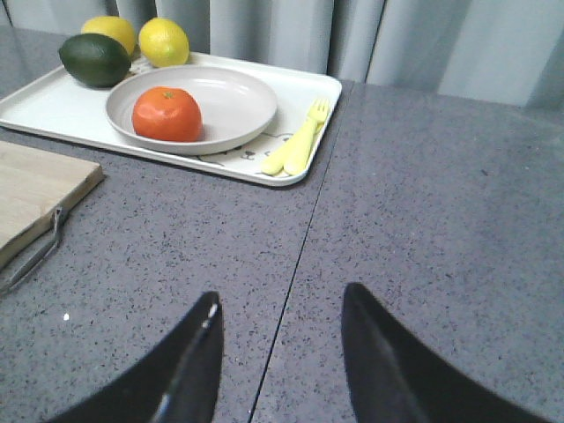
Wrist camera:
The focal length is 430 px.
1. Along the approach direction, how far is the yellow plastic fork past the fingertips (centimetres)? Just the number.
35.2
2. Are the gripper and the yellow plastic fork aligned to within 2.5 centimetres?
No
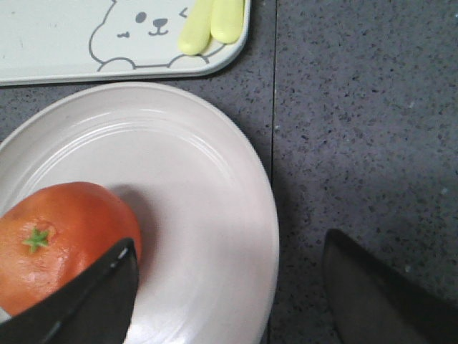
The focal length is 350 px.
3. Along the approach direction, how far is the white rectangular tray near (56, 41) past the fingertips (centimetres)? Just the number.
20.2
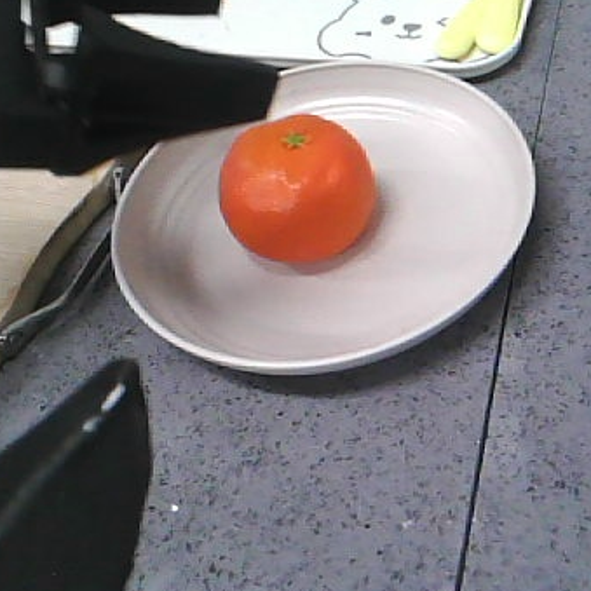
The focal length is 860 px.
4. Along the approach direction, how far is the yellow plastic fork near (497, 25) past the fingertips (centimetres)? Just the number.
40.2
